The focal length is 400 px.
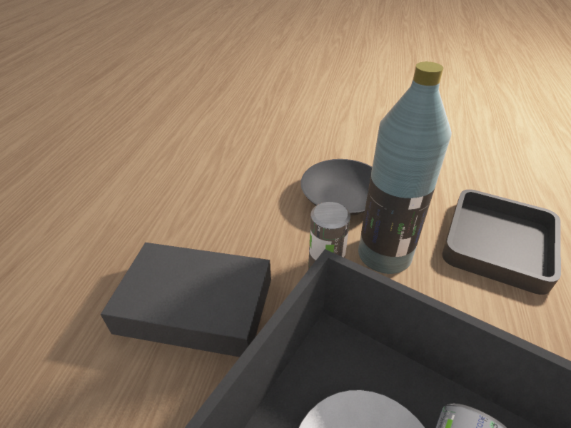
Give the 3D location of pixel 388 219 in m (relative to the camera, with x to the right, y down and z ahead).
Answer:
(0.143, 0.007, 0.551)

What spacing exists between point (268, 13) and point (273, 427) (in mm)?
1601

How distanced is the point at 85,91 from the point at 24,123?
19.6 cm

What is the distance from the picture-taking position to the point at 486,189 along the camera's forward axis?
0.777 meters

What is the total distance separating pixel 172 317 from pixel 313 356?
190mm

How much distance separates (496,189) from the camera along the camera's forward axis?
77.7cm

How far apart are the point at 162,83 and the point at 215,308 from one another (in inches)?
33.35

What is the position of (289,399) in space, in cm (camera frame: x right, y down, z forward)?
(0.5, 22.4, 47.8)

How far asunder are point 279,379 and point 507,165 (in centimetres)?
66.0

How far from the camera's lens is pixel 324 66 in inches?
48.32

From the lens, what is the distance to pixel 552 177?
31.58 inches

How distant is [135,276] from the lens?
1.840ft

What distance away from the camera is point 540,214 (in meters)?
0.688

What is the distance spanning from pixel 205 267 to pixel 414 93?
0.360 m

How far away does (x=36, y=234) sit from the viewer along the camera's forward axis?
69.5 cm

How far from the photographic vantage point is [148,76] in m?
1.183

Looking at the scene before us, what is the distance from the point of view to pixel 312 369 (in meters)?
0.506

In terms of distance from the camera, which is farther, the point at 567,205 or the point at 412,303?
the point at 567,205

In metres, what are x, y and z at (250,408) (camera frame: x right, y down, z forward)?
(-0.040, 0.219, 0.447)

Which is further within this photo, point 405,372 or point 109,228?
point 109,228

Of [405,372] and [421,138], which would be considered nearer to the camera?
[421,138]
